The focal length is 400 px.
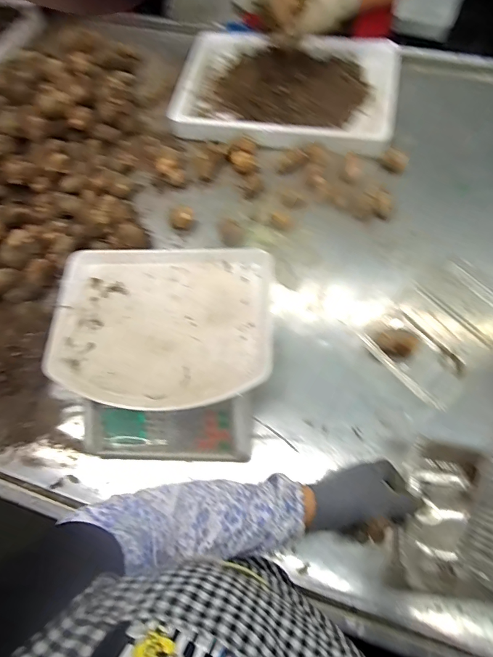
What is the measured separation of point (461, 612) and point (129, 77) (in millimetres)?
1221

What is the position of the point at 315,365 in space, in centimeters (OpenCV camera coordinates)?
(11.2, 6.1, 64.8)

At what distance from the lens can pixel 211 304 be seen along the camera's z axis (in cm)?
56.2

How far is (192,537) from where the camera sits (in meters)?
0.378

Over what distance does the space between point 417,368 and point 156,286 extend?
44.2 cm

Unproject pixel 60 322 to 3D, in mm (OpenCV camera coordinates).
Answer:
(-266, -8, 569)

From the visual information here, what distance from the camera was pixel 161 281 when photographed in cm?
58.2

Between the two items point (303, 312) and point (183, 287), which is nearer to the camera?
point (183, 287)

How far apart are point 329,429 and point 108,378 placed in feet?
1.081

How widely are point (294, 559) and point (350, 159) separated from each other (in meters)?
0.700

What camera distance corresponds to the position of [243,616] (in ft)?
0.819

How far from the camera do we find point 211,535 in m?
0.385

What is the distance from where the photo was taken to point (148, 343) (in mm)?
543

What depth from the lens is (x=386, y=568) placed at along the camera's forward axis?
20.91 inches

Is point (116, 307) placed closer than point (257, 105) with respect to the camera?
Yes

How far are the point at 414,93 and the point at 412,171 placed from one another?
0.310 metres

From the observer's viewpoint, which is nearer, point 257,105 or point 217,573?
point 217,573

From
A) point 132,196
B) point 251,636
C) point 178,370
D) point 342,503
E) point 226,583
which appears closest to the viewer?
point 251,636

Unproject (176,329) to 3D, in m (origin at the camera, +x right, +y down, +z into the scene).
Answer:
(-0.096, 0.001, 0.550)

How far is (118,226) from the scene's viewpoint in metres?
0.723

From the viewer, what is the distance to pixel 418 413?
24.21 inches

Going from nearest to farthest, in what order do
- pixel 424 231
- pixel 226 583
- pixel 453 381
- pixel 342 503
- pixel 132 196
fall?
pixel 226 583, pixel 342 503, pixel 453 381, pixel 424 231, pixel 132 196

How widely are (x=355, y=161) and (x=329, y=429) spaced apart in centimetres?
52.2
